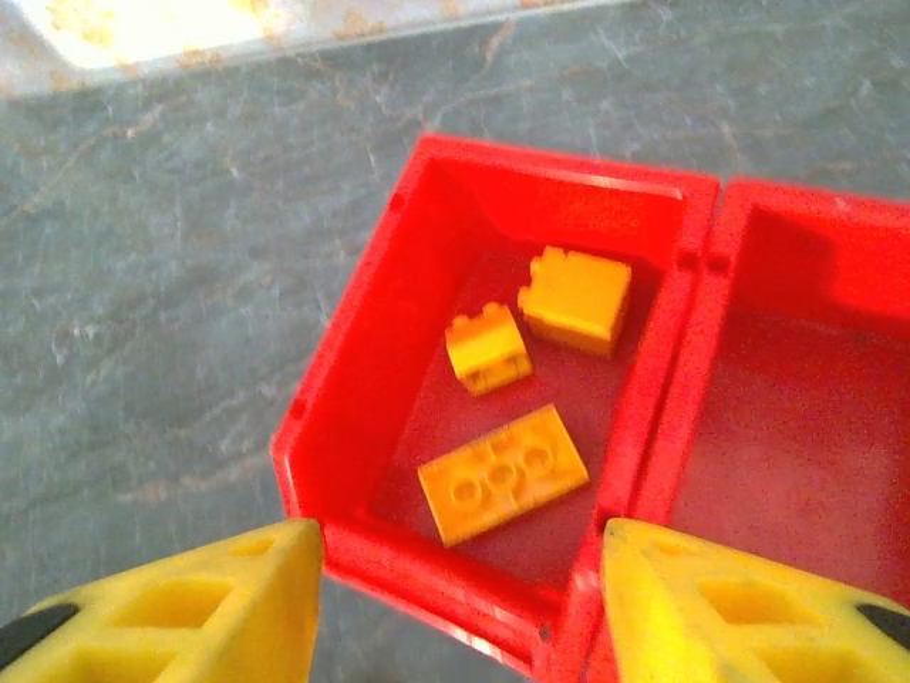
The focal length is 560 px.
**Would going 5 centimeters forward take the gripper's fingertips beyond the yellow brick at (522,466)?
(1) Yes
(2) No**
(2) No

**which direction should the gripper slide sideways so it gets farther from the yellow brick at (522,466)?
(1) right
(2) left**
(2) left

**With the yellow brick at (522,466) as the goal, is the required motion of the bright red three-part plastic tray at (744,423) to the left or to the right in the image?
(1) left
(2) right**
(1) left

